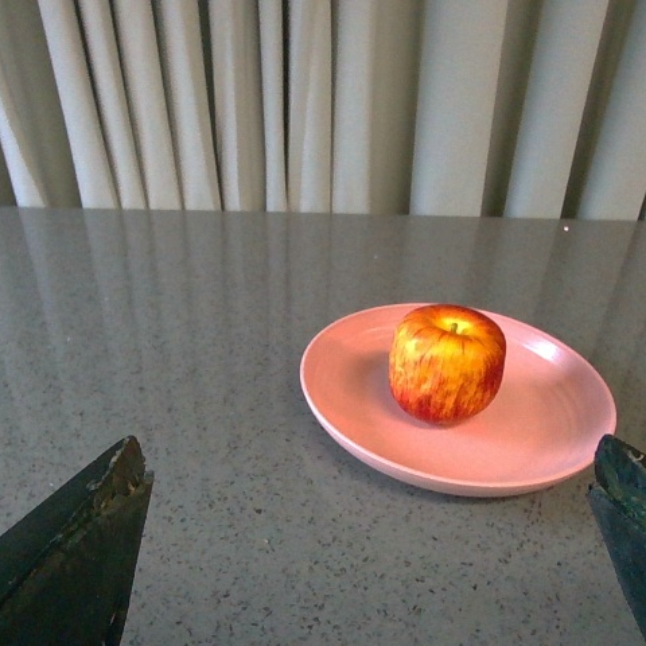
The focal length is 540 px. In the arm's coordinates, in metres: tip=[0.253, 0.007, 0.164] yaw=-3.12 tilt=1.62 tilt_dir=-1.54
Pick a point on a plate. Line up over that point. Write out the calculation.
Plate: at (547, 439)
Where the gripper would land: below the picture
Error right in the picture ≈ 0.138 m
Error up in the picture ≈ 0.177 m
Picture right, in the arm's axes = (cos(yaw), sin(yaw)) = (cos(-3.12), sin(-3.12)) = (-1.000, -0.022)
Picture up, in the arm's axes = (-sin(yaw), cos(yaw)) = (0.022, -1.000)
Move = error right × picture right + error up × picture up = 0.138 × (-1.000, -0.022) + 0.177 × (0.022, -1.000) = (-0.134, -0.180) m
Goal = tip + move = (0.253, 0.007) + (-0.134, -0.180) = (0.119, -0.173) m
Length of the move = √((-0.134)² + (-0.180)²) = 0.224 m
Already lined up (within 0.02 m)? 0.224 ≥ 0.02, so no
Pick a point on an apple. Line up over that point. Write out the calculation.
Apple: at (446, 362)
Where the gripper would land: below the picture
Error right in the picture ≈ 0.068 m
Error up in the picture ≈ 0.177 m
Picture right, in the arm's axes = (cos(yaw), sin(yaw)) = (cos(-3.12), sin(-3.12)) = (-1.000, -0.022)
Picture up, in the arm's axes = (-sin(yaw), cos(yaw)) = (0.022, -1.000)
Move = error right × picture right + error up × picture up = 0.068 × (-1.000, -0.022) + 0.177 × (0.022, -1.000) = (-0.064, -0.178) m
Goal = tip + move = (0.253, 0.007) + (-0.064, -0.178) = (0.189, -0.171) m
Length of the move = √((-0.064)² + (-0.178)²) = 0.189 m
Already lined up (within 0.02 m)? 0.189 ≥ 0.02, so no
